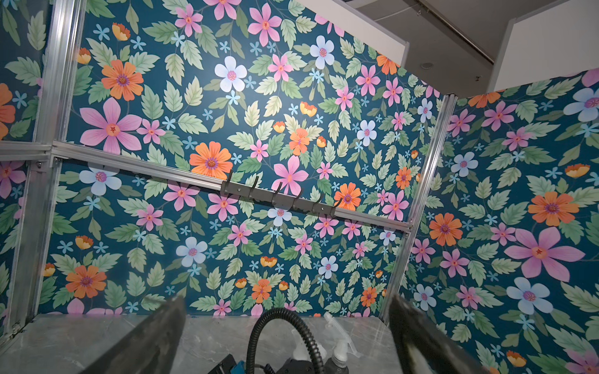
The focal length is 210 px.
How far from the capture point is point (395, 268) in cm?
92.5

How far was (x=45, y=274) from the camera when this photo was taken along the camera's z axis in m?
0.522

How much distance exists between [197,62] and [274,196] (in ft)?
1.363

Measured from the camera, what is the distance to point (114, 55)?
1.663 ft

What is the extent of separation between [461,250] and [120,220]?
108.3cm

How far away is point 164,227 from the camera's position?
23.83 inches

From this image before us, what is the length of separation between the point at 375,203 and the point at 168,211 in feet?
2.391

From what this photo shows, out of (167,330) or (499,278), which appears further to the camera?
(499,278)

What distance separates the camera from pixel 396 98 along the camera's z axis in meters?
0.781

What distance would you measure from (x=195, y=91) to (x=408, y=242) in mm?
965

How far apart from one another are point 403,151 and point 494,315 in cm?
56.2

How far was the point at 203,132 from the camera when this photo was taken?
598 mm

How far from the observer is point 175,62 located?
55.1cm

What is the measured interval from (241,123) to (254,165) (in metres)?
0.123

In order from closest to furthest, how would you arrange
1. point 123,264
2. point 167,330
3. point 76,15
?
point 167,330 < point 76,15 < point 123,264

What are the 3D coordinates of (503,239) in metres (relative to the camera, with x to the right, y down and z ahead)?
(0.656, 0.148, 0.639)

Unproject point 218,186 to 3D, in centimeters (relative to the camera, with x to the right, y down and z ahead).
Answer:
(-21.2, -0.5, 62.1)

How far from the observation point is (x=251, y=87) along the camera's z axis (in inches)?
24.35

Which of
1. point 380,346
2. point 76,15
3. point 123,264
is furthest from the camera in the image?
point 380,346

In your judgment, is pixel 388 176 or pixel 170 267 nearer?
pixel 170 267

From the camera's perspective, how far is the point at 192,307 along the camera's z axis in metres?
0.661

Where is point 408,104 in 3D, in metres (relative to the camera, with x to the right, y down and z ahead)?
(0.460, -0.302, 0.804)
